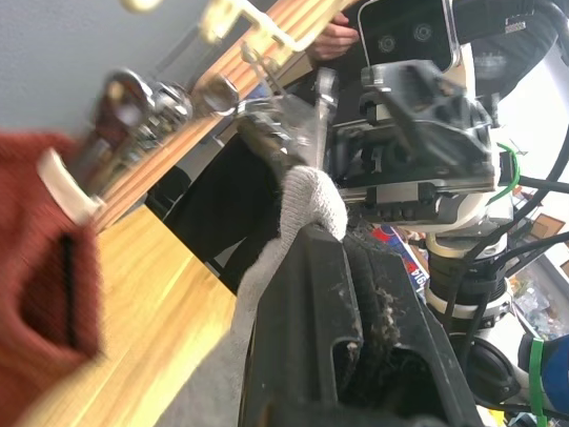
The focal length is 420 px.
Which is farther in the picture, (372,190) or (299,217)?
(372,190)

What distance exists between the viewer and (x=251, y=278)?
10.8 cm

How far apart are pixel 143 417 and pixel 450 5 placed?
374 millimetres

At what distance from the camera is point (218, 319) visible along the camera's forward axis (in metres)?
0.536

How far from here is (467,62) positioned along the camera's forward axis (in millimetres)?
191

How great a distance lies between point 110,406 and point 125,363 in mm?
50

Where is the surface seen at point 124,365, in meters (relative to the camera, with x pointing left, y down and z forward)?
(0.148, 0.140, 0.387)

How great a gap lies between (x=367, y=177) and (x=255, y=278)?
9.3 centimetres

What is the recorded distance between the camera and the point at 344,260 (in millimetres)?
75

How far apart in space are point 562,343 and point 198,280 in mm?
430

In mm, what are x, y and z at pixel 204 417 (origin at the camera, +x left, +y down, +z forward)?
(17, 44, 90)

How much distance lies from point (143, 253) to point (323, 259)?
508 millimetres

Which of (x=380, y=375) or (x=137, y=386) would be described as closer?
(x=380, y=375)

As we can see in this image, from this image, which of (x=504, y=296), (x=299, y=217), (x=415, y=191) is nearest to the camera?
(x=299, y=217)

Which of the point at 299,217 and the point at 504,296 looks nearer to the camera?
the point at 299,217

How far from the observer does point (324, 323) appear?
0.063 meters

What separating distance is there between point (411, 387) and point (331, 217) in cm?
4.2

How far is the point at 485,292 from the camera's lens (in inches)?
11.61

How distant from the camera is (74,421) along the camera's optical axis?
0.314 meters

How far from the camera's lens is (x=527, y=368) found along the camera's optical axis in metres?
0.301

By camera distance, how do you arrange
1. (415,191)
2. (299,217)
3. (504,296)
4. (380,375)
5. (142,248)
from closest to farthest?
1. (380,375)
2. (299,217)
3. (415,191)
4. (504,296)
5. (142,248)

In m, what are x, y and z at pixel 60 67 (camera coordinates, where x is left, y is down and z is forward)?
(0.267, -0.174, 0.501)

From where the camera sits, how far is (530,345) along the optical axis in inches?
12.17
